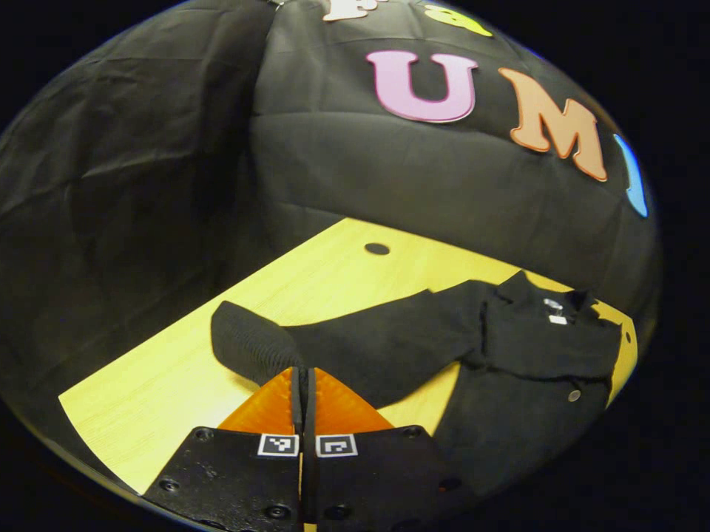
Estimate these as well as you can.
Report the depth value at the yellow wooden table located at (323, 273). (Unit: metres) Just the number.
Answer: 0.369
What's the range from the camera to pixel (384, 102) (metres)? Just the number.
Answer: 0.462
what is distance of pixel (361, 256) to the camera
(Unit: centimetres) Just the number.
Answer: 43.5
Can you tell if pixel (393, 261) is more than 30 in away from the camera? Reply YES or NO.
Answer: NO
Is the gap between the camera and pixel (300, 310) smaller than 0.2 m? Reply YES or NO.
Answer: NO
